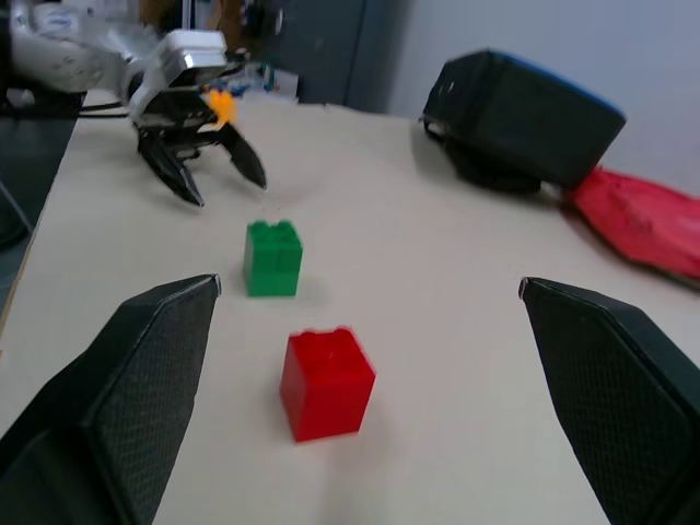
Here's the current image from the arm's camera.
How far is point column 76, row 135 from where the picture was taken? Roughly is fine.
Approximately 43 centimeters.

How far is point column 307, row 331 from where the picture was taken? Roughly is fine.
Approximately 18 centimeters.

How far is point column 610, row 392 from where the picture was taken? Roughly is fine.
Approximately 7 centimeters.

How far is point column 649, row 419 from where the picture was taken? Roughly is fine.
Approximately 6 centimeters.

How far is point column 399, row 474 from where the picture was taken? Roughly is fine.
Approximately 18 centimeters.

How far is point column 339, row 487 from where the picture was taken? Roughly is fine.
Approximately 17 centimeters.

